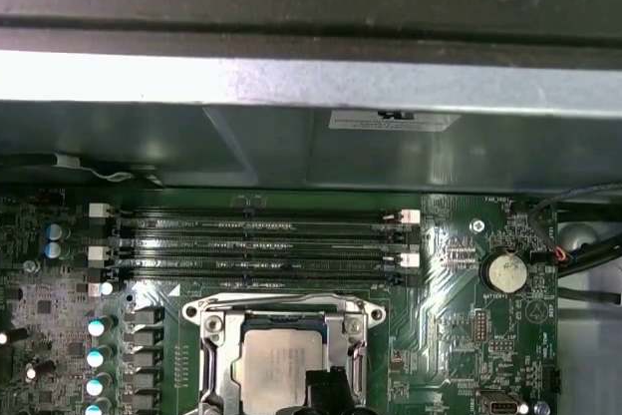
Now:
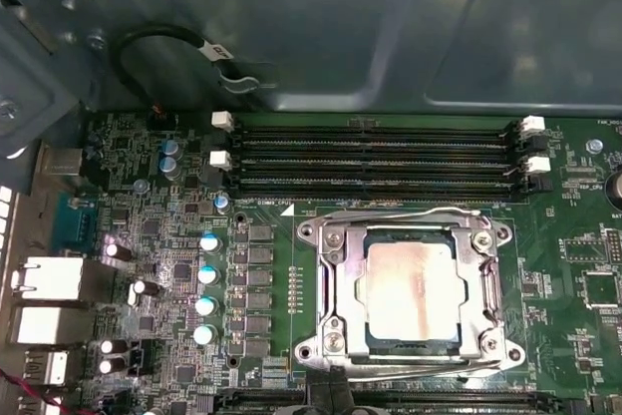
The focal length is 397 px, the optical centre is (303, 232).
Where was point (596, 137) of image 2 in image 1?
[480, 216]
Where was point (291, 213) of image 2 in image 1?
[177, 294]
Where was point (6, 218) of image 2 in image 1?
out of view
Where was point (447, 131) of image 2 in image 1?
[331, 211]
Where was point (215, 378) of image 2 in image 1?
out of view
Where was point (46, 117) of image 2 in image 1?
out of view
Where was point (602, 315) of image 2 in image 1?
[459, 389]
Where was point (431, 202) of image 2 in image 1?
[312, 281]
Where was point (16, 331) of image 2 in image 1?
out of view
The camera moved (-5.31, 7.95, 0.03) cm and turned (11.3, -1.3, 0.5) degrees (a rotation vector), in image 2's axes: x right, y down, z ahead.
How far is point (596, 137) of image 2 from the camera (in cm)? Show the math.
Match in image 1: (480, 216)
Lens distortion: small
Corrected for the turn = (480, 216) rotated by (-11.3, 1.3, -0.5) degrees = (493, 293)
Parallax in y = 293 - 137 = 156 px
Pixels from centre = 293 - 232 = 61 px
Depth = (focal length * move down - pixels from centre * move ahead) / parallax = (397 * 7.95 - 61 * 0.03) / 156 = (3156.15 - 1.83) / 156 = 3154.32 / 156 = 20.2 cm
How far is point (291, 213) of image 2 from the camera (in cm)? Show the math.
Match in image 1: (177, 294)
Lens distortion: small
Corrected for the turn = (177, 294) rotated by (-11.3, 1.3, -0.5) degrees = (181, 378)
Parallax in y = 378 - 213 = 165 px
Pixels from centre = 378 - 232 = 146 px
Depth = (focal length * move down - pixels from centre * move ahead) / parallax = (397 * 7.95 - 146 * 0.03) / 165 = (3156.15 - 4.38) / 165 = 3151.77 / 165 = 19.1 cm
